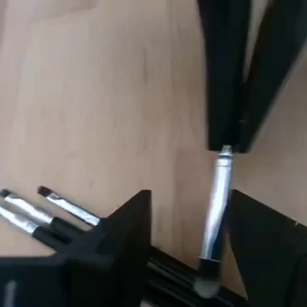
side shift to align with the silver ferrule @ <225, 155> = right: 1.2 cm
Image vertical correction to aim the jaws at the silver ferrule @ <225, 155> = up
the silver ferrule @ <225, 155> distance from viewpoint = 9.9 cm
